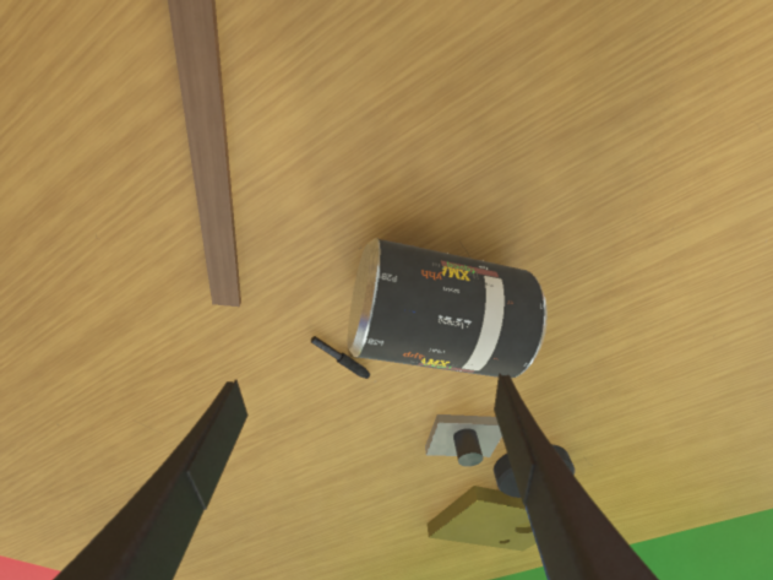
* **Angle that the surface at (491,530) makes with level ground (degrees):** 0
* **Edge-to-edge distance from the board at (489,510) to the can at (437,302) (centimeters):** 27.4
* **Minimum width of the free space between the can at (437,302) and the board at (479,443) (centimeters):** 12.2
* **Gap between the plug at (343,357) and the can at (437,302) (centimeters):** 4.7
